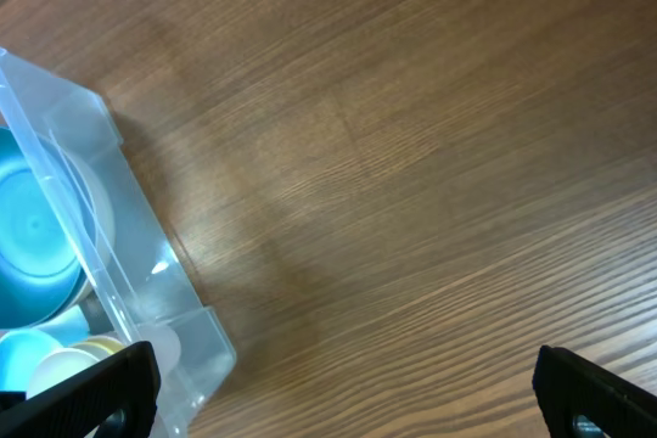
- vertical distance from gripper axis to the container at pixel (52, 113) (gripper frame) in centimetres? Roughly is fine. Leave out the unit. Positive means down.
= -1
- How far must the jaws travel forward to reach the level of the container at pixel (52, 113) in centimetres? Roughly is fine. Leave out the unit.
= 28
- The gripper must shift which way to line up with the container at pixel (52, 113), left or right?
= left
